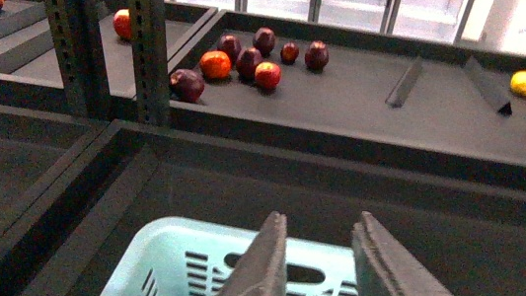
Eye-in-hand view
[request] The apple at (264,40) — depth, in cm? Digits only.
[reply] 130.0
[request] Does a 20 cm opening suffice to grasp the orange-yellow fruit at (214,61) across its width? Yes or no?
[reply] Yes.
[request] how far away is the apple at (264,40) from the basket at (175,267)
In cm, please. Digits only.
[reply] 98.3
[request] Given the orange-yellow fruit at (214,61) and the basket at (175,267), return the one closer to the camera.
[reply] basket
